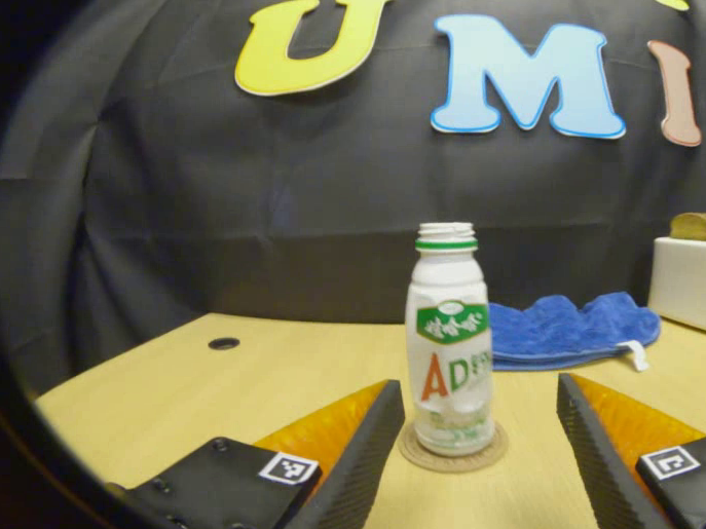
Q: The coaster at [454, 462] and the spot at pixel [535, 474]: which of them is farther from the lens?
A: coaster at [454, 462]
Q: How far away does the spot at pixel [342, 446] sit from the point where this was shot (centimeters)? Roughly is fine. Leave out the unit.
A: 9
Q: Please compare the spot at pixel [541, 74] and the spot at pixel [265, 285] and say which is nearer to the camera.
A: spot at pixel [541, 74]
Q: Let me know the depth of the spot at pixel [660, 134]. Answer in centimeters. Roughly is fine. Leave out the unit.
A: 35
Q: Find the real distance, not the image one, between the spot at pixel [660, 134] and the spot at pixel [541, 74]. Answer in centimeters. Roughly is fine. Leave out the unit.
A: 27
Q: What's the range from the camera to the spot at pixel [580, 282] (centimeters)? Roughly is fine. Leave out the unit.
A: 45
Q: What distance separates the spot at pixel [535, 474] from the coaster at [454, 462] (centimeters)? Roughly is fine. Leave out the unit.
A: 6
